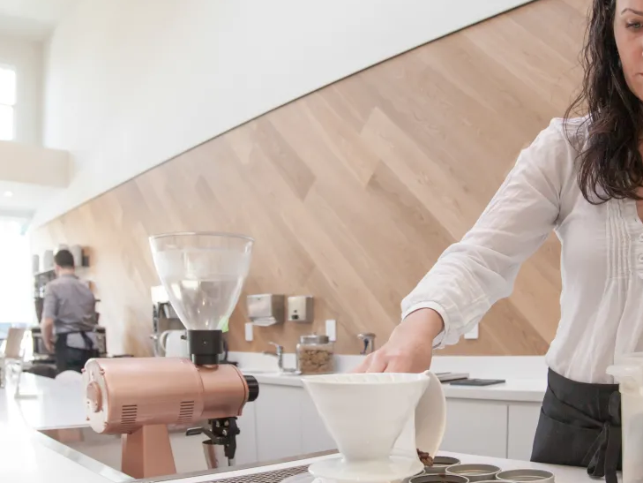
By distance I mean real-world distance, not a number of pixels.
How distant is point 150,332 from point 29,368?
3.58 ft

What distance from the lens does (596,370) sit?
1197 mm

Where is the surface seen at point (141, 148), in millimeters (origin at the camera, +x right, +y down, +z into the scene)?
(-1642, -848, 6658)

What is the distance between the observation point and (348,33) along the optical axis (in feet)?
13.3

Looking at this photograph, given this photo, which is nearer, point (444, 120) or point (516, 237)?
point (516, 237)

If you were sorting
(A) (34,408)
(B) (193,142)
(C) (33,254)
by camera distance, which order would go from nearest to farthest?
(A) (34,408) → (B) (193,142) → (C) (33,254)

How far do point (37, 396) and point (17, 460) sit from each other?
1566 mm

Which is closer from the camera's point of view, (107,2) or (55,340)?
(55,340)

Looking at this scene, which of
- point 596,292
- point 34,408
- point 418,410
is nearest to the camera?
point 418,410

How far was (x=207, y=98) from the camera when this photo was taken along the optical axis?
554 centimetres

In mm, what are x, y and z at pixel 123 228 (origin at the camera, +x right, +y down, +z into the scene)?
(-1880, -126, 6947)

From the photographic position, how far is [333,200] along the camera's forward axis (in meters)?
4.15

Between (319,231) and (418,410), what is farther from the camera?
(319,231)

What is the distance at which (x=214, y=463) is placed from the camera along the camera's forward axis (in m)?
1.58

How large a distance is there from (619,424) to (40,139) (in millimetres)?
10307

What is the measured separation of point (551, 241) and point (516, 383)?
59cm

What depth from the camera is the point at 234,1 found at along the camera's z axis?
521 centimetres

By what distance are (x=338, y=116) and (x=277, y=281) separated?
3.78 feet

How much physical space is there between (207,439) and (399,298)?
85.3 inches

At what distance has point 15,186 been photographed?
355 inches

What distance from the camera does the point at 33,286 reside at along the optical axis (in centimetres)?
1009

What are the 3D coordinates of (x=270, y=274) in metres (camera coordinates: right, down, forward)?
(-0.33, 0.21, 4.70)

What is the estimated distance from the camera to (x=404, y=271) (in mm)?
3608
